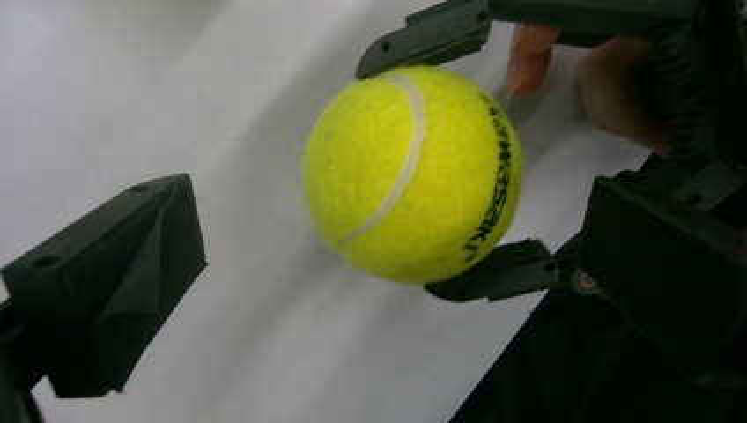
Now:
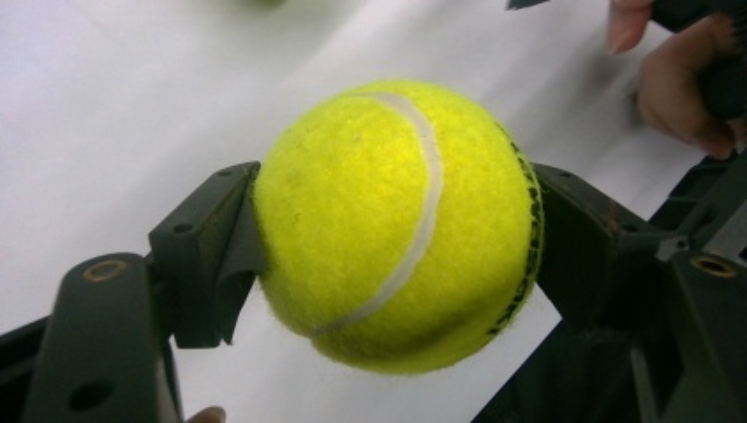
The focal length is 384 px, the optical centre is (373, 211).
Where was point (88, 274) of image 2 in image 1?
on the gripper
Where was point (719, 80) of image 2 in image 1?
moved
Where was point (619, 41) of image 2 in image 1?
moved
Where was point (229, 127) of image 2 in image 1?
[117, 124]
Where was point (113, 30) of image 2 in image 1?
out of view
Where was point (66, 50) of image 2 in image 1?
out of view
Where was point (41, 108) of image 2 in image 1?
out of view
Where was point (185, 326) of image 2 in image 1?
on the gripper
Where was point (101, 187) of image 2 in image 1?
out of view
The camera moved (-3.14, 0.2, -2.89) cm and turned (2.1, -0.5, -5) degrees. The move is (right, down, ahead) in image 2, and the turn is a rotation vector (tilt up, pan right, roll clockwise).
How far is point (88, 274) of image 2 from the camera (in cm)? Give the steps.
Match in image 1: it moves with the camera, so can't triangulate
Depth ≈ 7.1 cm
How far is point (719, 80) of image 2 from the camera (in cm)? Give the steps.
Match in image 1: it moved, so can't triangulate
Depth ≈ 17.9 cm
